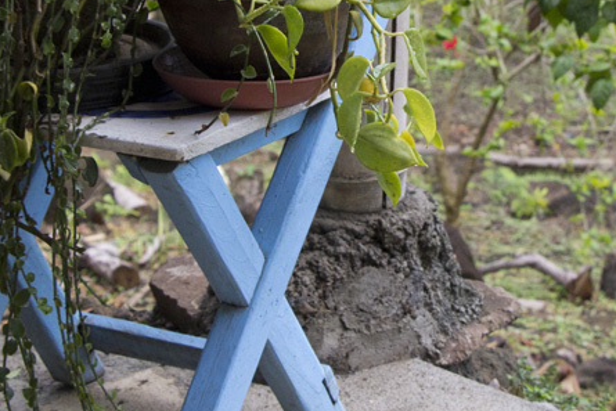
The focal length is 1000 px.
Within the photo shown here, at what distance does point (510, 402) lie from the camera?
2.24m

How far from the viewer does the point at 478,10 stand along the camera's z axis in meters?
4.20

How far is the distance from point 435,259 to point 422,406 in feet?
1.53

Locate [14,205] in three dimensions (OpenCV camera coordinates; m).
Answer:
(-0.46, 0.00, 1.62)

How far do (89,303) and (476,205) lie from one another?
3.12 meters

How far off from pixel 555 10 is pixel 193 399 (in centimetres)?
160

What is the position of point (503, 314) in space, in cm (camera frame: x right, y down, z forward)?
(53, 29, 271)

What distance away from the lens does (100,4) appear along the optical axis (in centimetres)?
157

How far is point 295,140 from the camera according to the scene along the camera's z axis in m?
1.86

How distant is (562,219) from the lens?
583 cm

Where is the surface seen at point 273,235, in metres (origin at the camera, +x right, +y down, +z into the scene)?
(-0.06, 0.05, 1.81)

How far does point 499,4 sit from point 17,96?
368cm

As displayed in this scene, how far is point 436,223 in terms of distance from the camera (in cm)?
261

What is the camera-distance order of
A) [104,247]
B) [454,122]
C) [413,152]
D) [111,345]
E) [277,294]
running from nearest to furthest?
1. [413,152]
2. [277,294]
3. [111,345]
4. [104,247]
5. [454,122]

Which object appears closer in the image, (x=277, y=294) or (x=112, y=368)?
(x=277, y=294)

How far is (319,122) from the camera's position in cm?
185

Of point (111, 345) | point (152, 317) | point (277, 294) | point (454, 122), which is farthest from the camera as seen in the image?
point (454, 122)

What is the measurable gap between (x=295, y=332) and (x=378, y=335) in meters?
0.56

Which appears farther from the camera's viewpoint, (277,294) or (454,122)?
(454,122)

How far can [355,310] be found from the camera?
2.46m

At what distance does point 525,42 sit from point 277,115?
7.09 feet

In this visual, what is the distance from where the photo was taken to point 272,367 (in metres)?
1.94

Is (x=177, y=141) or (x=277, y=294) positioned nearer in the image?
(x=177, y=141)
